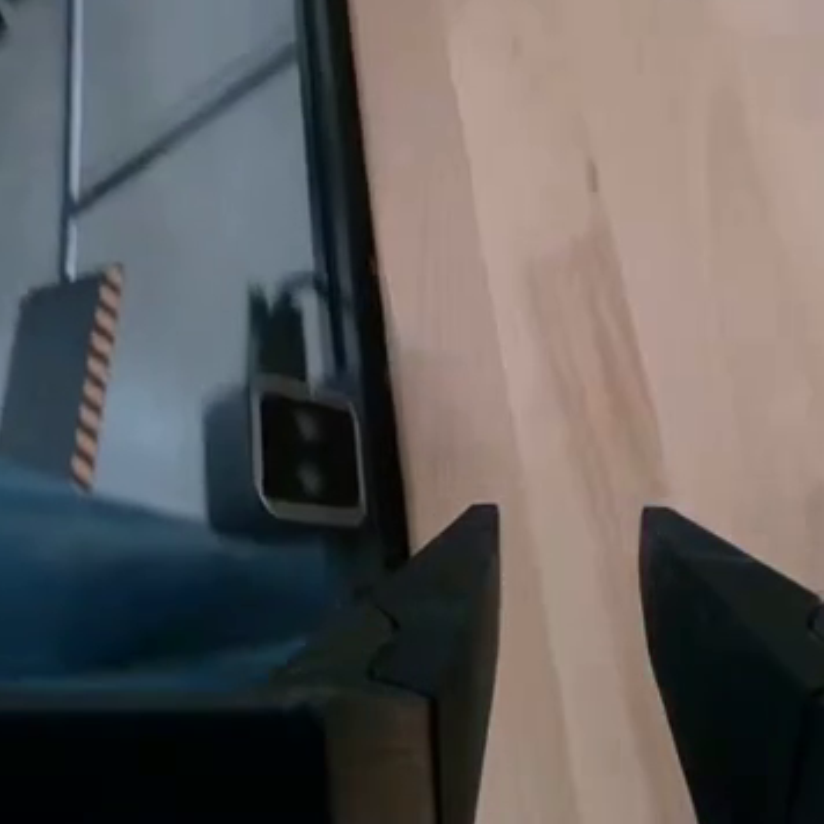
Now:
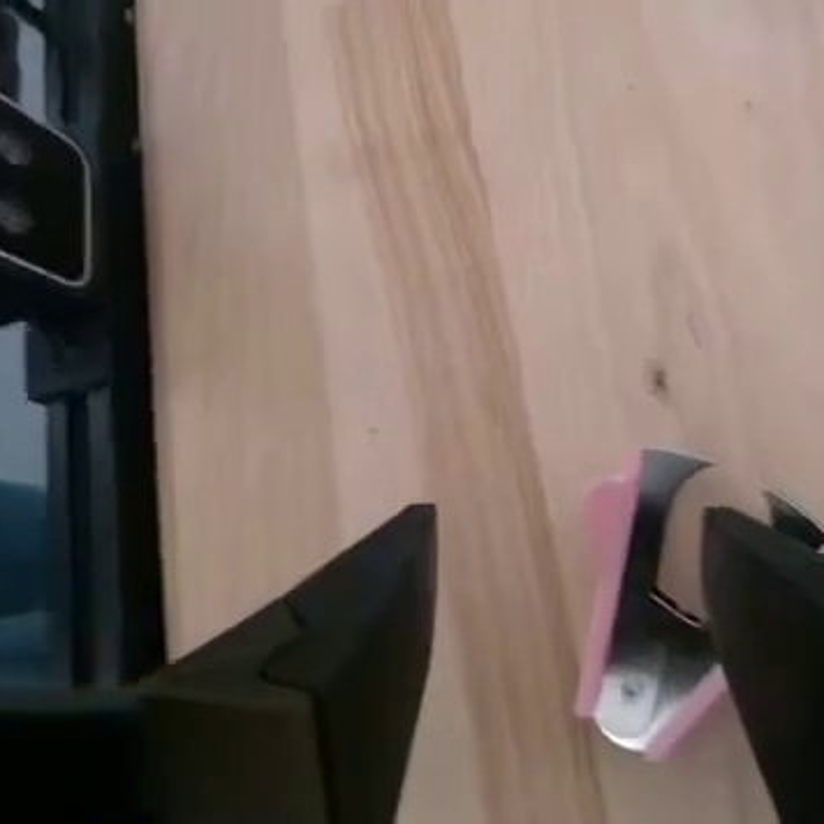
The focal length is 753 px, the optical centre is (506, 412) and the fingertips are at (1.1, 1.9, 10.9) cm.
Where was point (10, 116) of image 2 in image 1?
[304, 406]
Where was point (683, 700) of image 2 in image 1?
out of view
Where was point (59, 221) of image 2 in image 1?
[340, 471]
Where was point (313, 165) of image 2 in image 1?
[520, 405]
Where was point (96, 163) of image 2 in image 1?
[360, 404]
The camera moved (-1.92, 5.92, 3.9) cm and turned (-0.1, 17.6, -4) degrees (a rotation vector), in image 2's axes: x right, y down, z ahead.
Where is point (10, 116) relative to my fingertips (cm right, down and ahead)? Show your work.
Match in image 1: (304, 406)
Lens distortion: small
With the camera's turn undone = (304, 406) rotated by (0.1, -17.6, 4) degrees = (26, 379)
Parallax in y = 379 - 116 = 263 px
Pixels from centre = 379 - 412 = -33 px
Depth = (focal length · move down - pixels from centre · move ahead) / parallax = (753 · 5.92 - (-33) · 3.9) / 263 = (4457.76 - (-128.7)) / 263 = 4586.46 / 263 = 17.4 cm
Right of the camera ≈ -11.6 cm
Down from the camera ≈ -7.0 cm
Offset = (right, down, depth) - fingertips = (-11.6, -7.0, 17.4) - (1.1, 1.9, 10.9) = (-12.7, -8.9, 6.5) cm
Between the fingers? no
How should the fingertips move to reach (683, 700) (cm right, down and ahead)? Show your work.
Match in image 1: out of view, so can't triangulate
Estimated depth ≈ 13.5 cm
Right of the camera = (x - centre x) · depth / focal length = (683 - 506) · 13.5 / 753 = 3.2 cm
Down from the camera = (y - centre y) · depth / focal length = (700 - 412) · 13.5 / 753 = 5.2 cm
Offset = (right, down, depth) - fingertips = (3.2, 5.2, 13.5) - (1.1, 1.9, 10.9) = (2.1, 3.3, 2.6) cm
Between the fingers? no
